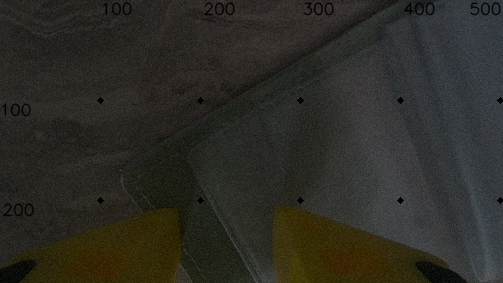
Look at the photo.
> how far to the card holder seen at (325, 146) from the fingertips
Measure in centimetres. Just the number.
3.6
